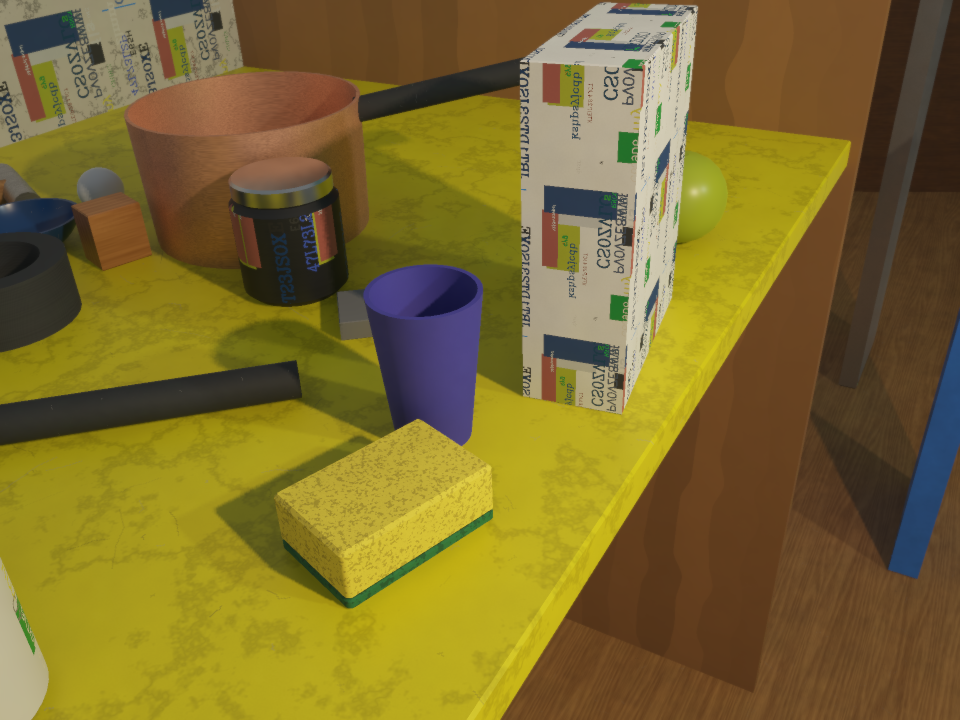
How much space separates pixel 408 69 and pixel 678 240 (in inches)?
24.32

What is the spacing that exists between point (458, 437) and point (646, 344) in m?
0.157

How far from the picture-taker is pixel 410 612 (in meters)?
0.423

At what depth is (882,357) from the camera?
2.312 m

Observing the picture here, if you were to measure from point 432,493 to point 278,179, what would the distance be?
1.055ft

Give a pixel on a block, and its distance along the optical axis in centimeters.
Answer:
[112, 230], 74.9 centimeters

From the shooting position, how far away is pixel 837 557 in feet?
5.614

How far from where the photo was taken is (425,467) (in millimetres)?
458

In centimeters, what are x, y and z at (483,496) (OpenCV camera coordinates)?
(0.2, 7.1, 46.3)

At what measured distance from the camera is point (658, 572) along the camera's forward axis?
4.712 feet

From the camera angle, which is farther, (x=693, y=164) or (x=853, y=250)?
(x=853, y=250)

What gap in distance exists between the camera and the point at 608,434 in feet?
1.763

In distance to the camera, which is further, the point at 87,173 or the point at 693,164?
the point at 87,173

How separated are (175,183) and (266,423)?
0.881 ft

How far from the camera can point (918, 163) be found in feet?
10.515

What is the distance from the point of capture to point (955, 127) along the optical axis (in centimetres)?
312.6

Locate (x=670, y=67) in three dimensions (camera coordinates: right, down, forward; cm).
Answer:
(11.0, -16.9, 51.4)

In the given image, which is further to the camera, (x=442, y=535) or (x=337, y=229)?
(x=337, y=229)

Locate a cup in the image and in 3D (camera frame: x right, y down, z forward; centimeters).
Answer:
(428, 346), at (-2.8, -0.7, 47.8)
